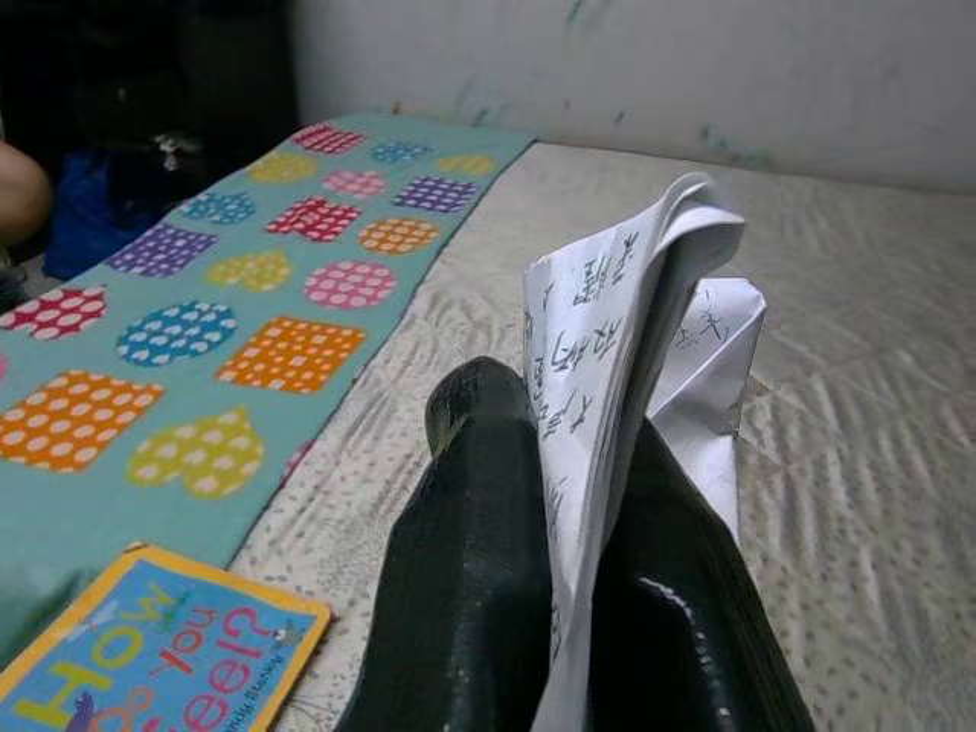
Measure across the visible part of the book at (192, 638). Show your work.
Physical size: about 19.4 cm
Endpoints: (37, 638), (319, 638)
Apparent size = 319 - 37 = 282 px
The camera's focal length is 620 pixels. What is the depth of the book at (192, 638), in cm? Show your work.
Depth = focal length * physical size / apparent size = 620 * 19.4 / 282 = 42.7 cm
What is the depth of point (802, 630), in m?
0.467
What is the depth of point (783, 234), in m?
1.043
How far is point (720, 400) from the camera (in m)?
0.120
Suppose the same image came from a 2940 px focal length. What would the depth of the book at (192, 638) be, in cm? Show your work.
Depth = focal length * physical size / apparent size = 2940 * 19.4 / 282 = 202.3 cm
